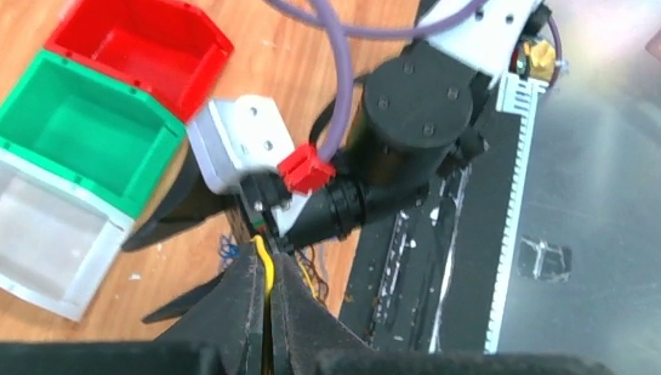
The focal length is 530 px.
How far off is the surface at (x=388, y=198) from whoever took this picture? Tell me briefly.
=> From the viewpoint of this photo, the surface at (x=388, y=198) is 13.2 in away.
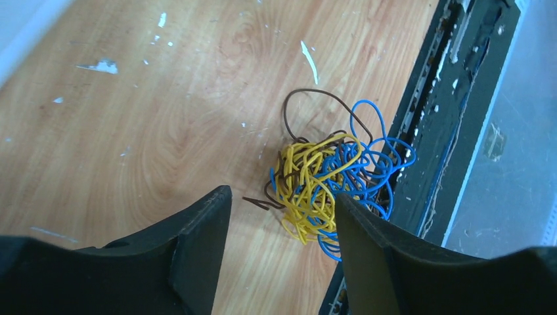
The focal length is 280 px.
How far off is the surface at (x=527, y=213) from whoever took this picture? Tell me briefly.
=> From the viewpoint of this photo, the surface at (x=527, y=213) is 18.8 in away.
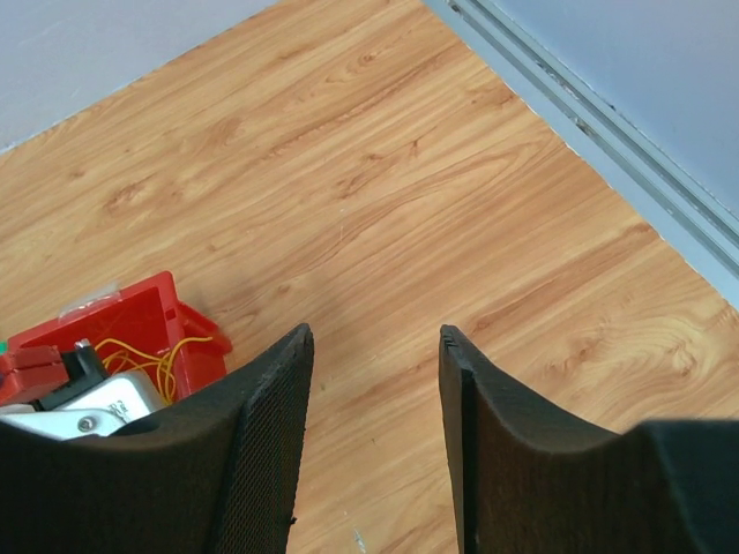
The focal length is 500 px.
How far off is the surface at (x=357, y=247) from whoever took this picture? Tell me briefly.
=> From the viewpoint of this photo, the surface at (x=357, y=247) is 16.0 in away.
